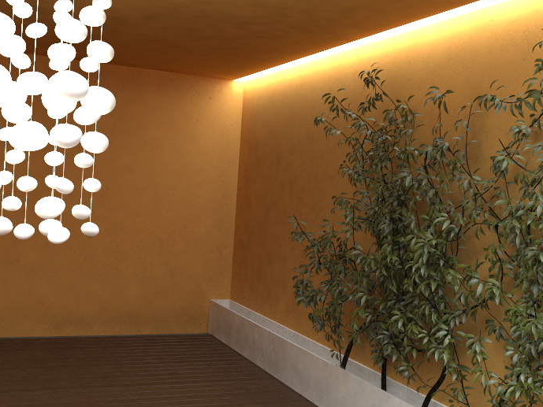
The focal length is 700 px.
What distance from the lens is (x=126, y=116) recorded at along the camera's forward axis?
7723mm

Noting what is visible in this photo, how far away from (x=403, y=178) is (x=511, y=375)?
153 cm

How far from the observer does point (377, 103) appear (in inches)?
220

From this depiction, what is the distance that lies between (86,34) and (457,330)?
10.2 feet

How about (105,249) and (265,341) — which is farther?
(105,249)

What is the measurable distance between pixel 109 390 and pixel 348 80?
3.29m

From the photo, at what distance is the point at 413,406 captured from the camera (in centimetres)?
458

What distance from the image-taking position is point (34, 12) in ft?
17.6

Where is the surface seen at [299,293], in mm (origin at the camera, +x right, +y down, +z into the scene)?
(223, 731, 5699)

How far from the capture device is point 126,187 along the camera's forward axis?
25.5ft

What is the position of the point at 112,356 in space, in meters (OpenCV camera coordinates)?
(-1.56, 1.50, 6.81)

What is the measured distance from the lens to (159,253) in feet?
26.1

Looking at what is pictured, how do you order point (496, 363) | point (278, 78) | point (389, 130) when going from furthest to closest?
point (278, 78)
point (389, 130)
point (496, 363)

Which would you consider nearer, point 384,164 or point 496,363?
point 496,363

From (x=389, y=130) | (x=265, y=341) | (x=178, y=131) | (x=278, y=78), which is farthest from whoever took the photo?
(x=178, y=131)

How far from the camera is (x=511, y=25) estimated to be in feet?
14.0

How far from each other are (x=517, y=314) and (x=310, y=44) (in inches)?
122

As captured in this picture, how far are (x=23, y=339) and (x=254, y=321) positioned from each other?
2.43 m

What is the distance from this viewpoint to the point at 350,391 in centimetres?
527

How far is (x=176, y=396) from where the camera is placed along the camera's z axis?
5680mm

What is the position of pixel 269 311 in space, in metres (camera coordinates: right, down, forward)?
(-0.03, 1.12, 7.28)

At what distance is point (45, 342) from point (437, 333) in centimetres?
445

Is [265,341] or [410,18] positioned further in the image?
[265,341]
